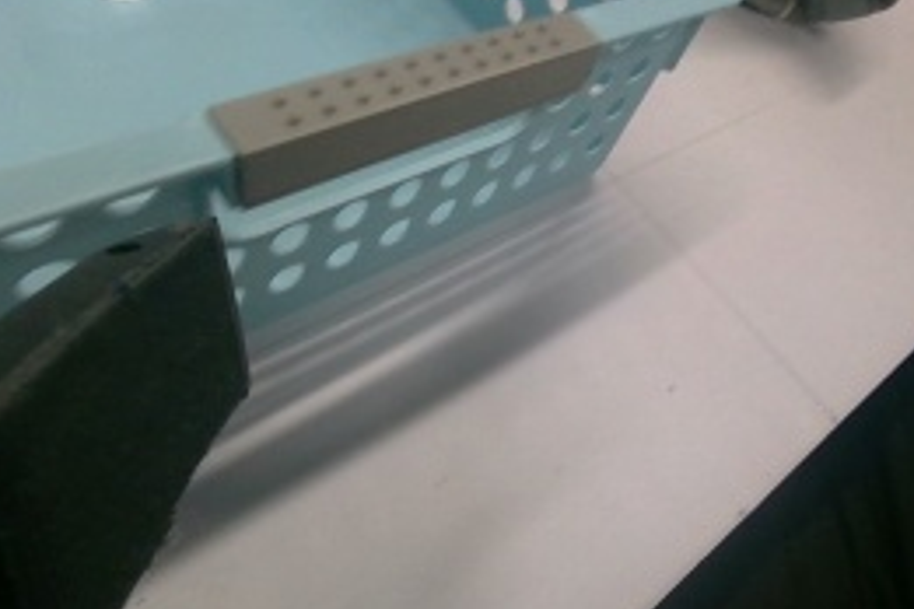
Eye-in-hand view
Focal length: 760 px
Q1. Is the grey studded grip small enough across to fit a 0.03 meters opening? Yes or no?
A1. Yes

